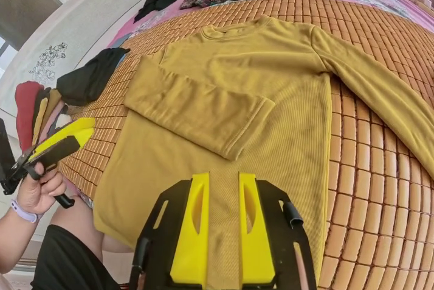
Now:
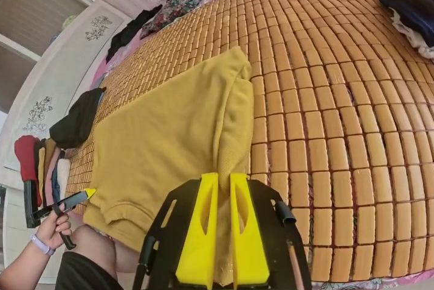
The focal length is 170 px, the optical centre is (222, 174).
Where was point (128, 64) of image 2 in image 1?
[161, 32]
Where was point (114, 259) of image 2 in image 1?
[102, 238]
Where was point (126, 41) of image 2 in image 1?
[161, 6]
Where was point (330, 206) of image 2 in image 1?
[353, 261]
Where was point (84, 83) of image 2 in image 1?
[105, 37]
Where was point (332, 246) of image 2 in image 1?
out of view
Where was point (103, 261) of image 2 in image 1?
[89, 241]
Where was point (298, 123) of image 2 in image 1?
[349, 177]
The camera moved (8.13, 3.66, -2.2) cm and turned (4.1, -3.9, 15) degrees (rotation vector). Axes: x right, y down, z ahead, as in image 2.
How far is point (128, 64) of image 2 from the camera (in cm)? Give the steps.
Same point in image 1: (161, 32)
Lens distortion: too large to triangulate
Depth ≈ 65.8 cm
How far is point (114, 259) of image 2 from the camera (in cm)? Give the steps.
Same point in image 1: (102, 238)
Lens distortion: too large to triangulate
Depth ≈ 46.1 cm
